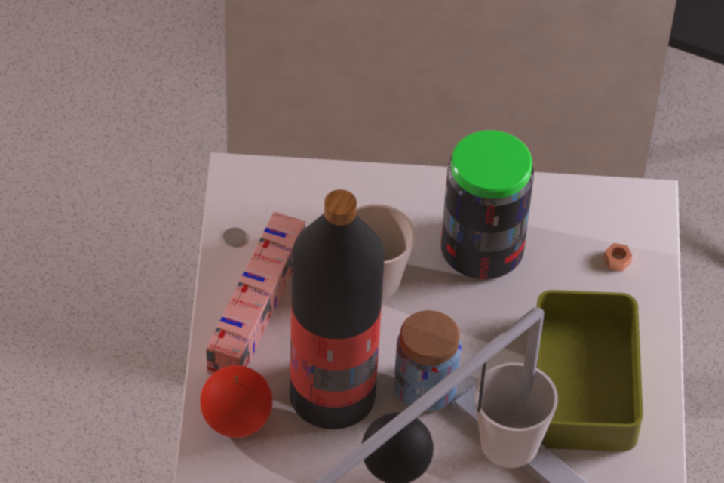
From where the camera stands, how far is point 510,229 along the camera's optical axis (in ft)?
8.98

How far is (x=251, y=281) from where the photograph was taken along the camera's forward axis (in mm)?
2738

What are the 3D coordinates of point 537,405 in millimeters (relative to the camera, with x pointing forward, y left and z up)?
(2591, -171, -160)

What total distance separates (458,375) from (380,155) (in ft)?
3.15

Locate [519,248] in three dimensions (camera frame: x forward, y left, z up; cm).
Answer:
(278.4, -16.5, -0.7)

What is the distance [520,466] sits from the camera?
8.729 ft

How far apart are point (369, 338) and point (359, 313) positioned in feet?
0.18

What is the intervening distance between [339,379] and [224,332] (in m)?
0.15

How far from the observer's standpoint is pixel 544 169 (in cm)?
337.3

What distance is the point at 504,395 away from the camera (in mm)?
2597

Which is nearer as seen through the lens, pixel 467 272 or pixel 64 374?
pixel 467 272

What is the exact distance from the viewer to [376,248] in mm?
2511

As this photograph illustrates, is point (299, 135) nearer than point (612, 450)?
No

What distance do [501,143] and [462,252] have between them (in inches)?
5.01

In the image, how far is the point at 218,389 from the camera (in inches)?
103.53

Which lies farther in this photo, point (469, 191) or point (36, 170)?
point (36, 170)

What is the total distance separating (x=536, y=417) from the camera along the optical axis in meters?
2.60

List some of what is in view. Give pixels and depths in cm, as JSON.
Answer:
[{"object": "cup", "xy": [512, 419], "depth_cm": 262.2}, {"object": "tray", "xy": [592, 369], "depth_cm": 273.3}]
